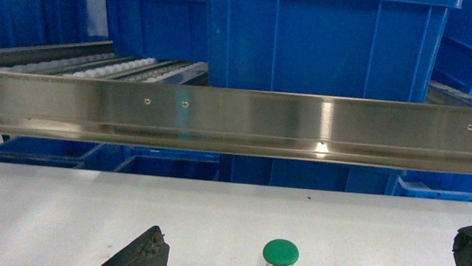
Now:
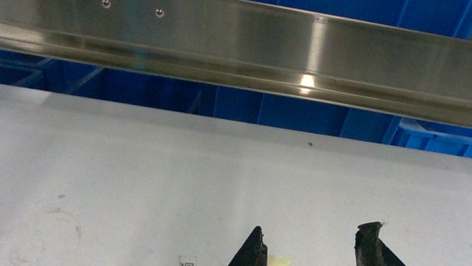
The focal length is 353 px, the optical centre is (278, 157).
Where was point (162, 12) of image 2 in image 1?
[187, 104]
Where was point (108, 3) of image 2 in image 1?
[149, 101]
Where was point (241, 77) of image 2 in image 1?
[248, 146]
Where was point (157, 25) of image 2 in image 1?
[184, 113]
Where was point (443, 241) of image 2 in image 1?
out of view
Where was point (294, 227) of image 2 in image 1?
[296, 262]
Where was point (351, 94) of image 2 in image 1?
[335, 152]
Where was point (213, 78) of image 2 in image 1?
[226, 148]
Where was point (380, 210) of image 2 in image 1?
[371, 246]
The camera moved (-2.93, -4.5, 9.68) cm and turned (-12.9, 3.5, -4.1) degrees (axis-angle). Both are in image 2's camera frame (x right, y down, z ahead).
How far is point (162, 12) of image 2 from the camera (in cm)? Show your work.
In image 1: (187, 104)
Lens distortion: small
With the camera's turn undone = (187, 104) rotated by (12.9, -3.5, 4.1) degrees = (164, 9)
Parallax in y = 9 - 12 = -3 px, too small to triangulate
Estimated depth ≈ 36.6 cm
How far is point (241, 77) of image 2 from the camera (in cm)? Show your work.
In image 1: (248, 146)
Lens distortion: small
With the camera's turn undone = (248, 146) rotated by (12.9, -3.5, 4.1) degrees = (228, 61)
Parallax in y = 61 - 77 = -16 px
Pixels from centre = 61 - 157 = -96 px
Depth = (focal length × move down - pixels from centre × move ahead) / parallax = (353 × (-4.5) - (-96) × 9.68) / (-16) = (-1588.5 - (-929.28)) / (-16) = -659.22 / (-16) = 41.2 cm
